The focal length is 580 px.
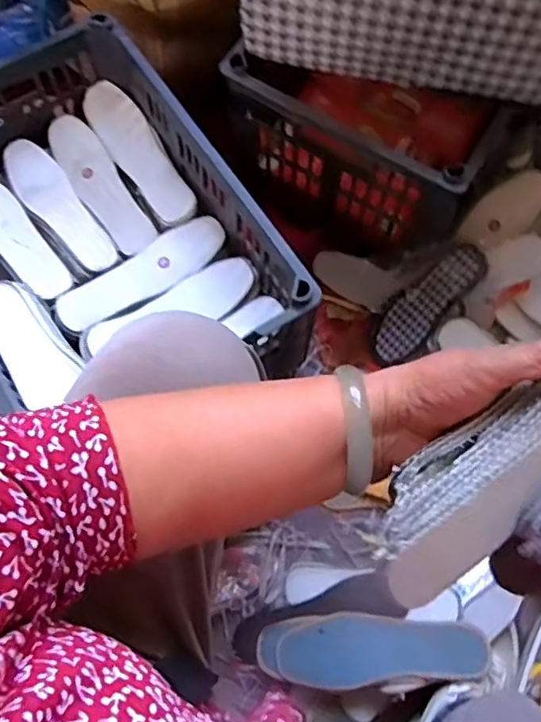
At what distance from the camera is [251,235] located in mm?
693

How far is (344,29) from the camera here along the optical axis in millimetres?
653

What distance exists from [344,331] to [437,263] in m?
0.171

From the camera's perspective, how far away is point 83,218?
0.784m

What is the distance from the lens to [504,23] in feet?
1.982

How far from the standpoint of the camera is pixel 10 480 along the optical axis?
26.7 centimetres

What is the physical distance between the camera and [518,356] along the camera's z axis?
0.981ft

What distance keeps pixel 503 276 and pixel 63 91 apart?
2.135ft

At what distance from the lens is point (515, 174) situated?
762 millimetres

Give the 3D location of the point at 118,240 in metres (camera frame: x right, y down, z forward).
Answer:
(-0.202, -0.159, 0.771)

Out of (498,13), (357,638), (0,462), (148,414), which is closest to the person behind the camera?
(0,462)

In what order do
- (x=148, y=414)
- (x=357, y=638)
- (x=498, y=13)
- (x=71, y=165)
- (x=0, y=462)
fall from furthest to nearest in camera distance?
(x=71, y=165) → (x=357, y=638) → (x=498, y=13) → (x=148, y=414) → (x=0, y=462)

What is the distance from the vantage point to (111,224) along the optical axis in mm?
783

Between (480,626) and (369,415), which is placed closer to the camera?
(369,415)

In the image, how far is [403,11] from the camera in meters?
0.617

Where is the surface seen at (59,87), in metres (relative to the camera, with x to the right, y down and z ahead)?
(-0.288, -0.372, 0.794)

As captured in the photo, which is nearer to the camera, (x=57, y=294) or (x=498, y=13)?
(x=498, y=13)

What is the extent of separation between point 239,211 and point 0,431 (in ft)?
1.536

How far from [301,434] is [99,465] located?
0.104m

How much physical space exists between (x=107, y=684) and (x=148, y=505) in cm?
8.0

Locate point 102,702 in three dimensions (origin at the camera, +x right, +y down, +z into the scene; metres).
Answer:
(-0.071, 0.145, 0.245)

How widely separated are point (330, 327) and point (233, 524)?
0.604 meters
